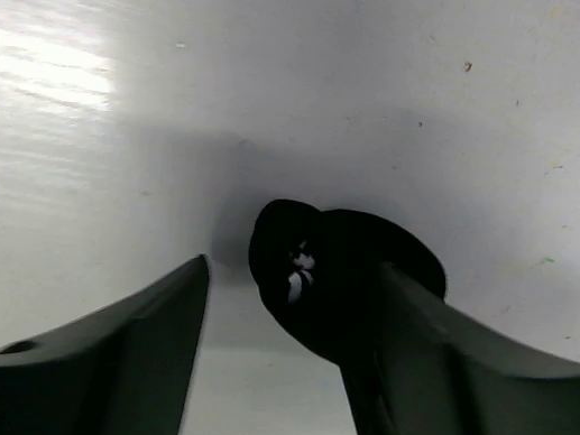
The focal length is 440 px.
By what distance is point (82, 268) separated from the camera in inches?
6.18

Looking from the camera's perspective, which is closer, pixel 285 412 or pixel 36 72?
pixel 36 72

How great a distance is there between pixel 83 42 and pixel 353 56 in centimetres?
7.5

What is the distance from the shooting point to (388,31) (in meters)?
0.129

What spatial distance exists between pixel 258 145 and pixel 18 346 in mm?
87

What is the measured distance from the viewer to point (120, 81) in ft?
0.413

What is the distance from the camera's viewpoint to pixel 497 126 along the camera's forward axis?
0.150m

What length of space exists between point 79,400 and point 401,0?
0.124m

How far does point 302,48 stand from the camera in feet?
0.419

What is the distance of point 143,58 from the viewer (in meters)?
0.123

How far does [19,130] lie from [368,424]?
0.145 meters

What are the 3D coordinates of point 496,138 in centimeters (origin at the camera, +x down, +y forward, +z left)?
(-2.8, 15.3, -7.4)

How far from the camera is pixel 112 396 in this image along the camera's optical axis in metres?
0.080

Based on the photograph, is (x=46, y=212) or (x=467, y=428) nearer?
(x=467, y=428)

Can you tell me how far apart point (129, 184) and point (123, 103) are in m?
0.026

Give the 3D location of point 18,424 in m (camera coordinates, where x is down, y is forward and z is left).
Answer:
(0.026, 0.057, 0.035)

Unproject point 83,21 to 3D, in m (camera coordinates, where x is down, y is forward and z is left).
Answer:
(-0.051, 0.117, 0.054)

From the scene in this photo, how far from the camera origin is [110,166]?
0.139 m

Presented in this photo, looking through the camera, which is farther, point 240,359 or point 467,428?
point 240,359

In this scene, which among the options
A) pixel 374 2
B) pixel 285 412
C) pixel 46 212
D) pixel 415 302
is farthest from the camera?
pixel 285 412

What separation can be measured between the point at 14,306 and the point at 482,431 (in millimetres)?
162

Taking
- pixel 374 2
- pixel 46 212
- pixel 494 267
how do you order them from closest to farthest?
1. pixel 374 2
2. pixel 46 212
3. pixel 494 267

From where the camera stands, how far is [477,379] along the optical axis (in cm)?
6.2
